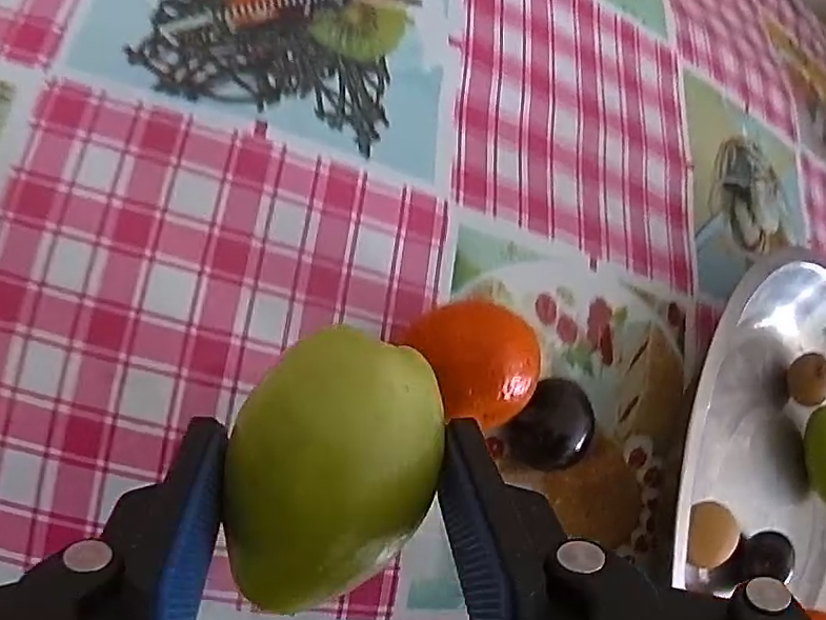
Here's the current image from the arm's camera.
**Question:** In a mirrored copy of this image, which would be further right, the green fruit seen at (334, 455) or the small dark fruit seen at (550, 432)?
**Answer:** The green fruit.

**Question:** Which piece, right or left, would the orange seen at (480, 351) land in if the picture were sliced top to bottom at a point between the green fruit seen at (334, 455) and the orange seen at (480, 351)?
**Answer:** Right.

